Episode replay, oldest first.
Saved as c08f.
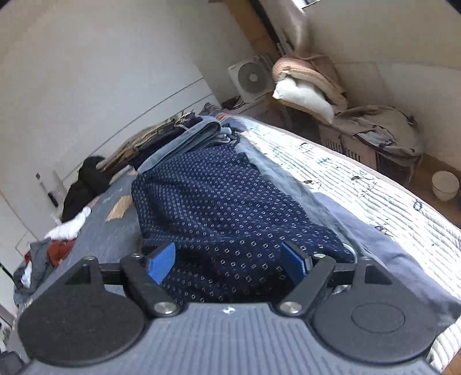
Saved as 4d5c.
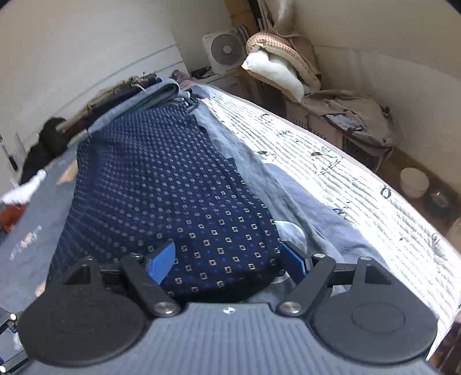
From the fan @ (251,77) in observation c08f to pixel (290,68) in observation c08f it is 0.64 m.
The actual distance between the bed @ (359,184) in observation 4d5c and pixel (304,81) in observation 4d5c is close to 0.83 m.
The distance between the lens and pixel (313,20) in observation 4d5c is 0.75 m.
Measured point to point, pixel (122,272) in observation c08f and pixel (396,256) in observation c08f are 0.26 m apart.
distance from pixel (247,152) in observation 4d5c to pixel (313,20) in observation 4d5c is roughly 0.99 m
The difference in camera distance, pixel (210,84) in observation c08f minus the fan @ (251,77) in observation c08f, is 0.22 m.
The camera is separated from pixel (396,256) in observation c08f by 0.18 m.
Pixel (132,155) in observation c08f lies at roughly 0.67 m from the camera.
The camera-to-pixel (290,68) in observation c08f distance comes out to 0.85 m.
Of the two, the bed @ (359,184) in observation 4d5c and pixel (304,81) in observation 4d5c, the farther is pixel (304,81) in observation 4d5c.
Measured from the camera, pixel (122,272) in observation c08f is 0.08 m away.
